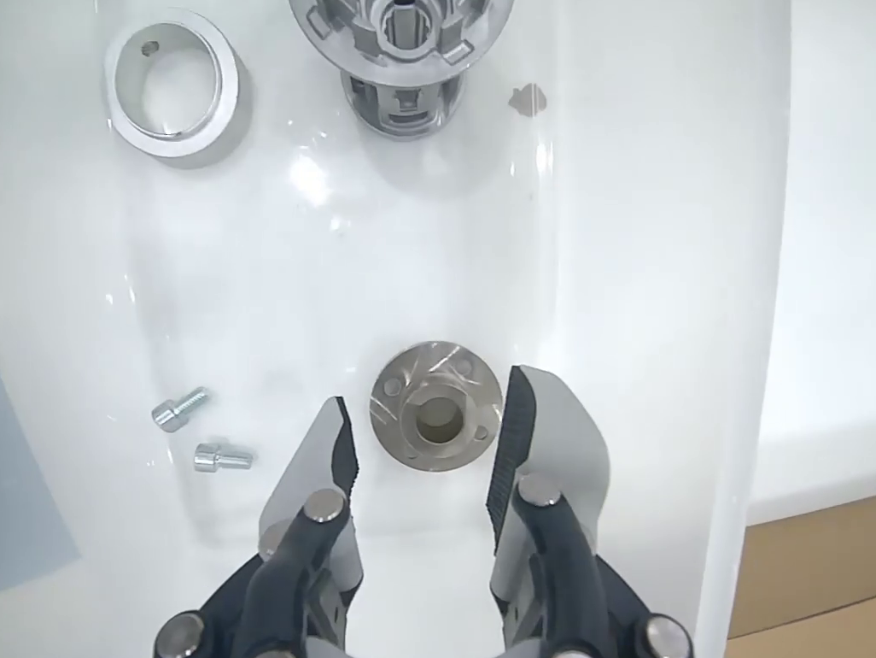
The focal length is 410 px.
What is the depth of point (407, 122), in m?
0.144
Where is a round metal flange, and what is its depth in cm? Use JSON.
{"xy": [437, 399], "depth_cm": 16.9}
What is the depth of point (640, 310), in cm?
17.8
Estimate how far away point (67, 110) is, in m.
0.146
